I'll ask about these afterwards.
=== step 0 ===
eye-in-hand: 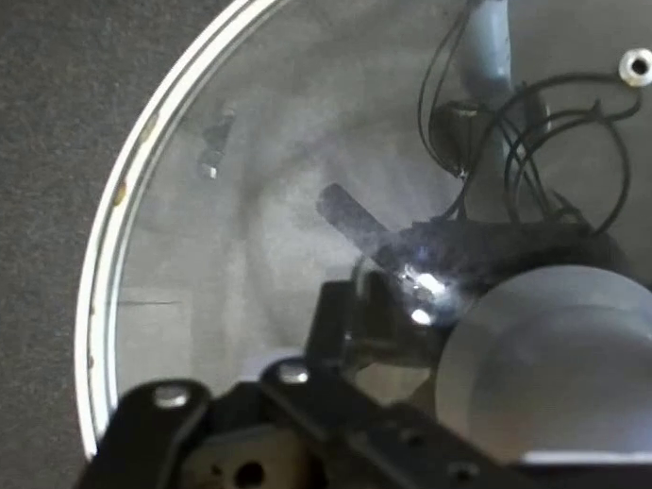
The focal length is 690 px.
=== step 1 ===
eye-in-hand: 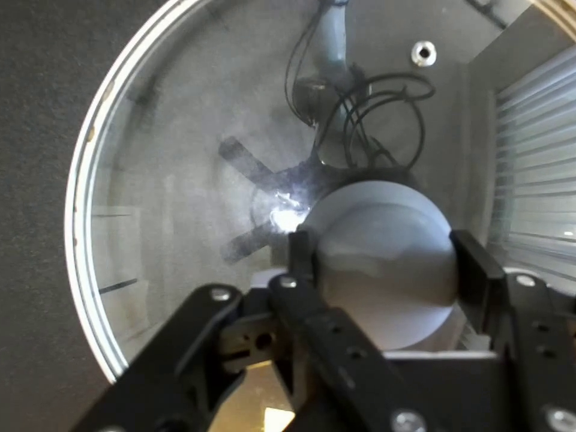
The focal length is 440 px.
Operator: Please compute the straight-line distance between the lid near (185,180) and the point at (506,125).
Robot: Approximately 164mm.
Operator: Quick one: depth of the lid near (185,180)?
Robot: It's roughly 228mm from the lens.
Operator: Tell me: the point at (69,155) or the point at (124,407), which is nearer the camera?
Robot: The closer one is the point at (124,407).
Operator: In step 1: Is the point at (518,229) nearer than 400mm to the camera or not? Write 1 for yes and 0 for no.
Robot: 1
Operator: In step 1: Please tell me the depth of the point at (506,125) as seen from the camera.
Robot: I'd estimate 216mm.
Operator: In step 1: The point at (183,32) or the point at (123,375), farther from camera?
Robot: The farther one is the point at (183,32).
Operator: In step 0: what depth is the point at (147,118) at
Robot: Around 206mm.
